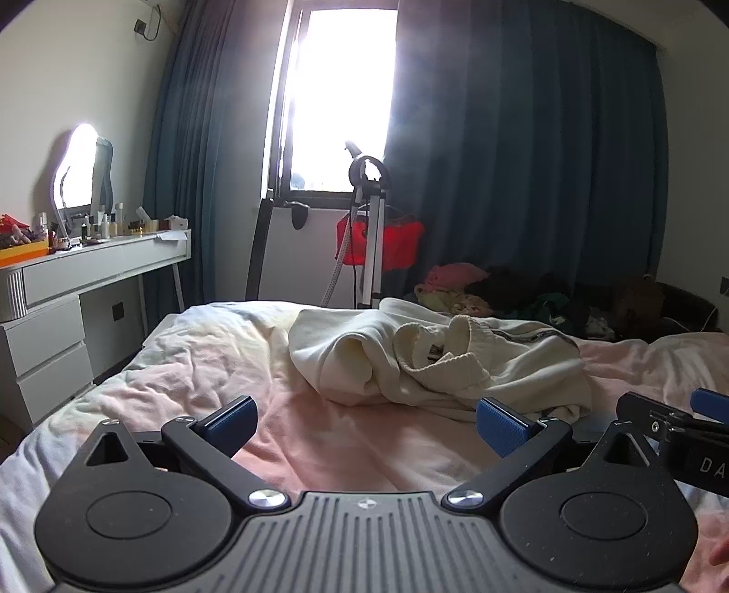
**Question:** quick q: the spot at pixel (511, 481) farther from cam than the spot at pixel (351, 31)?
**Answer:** Nope

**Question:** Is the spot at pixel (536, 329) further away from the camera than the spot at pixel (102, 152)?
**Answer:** Nope

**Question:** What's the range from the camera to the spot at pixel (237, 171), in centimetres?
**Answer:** 171

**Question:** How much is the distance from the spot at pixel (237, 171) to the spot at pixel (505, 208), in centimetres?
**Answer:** 146

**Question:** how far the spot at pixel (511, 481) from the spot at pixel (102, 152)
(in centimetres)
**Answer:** 207

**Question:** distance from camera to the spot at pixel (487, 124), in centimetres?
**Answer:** 134

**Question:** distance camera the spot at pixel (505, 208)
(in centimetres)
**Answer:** 146

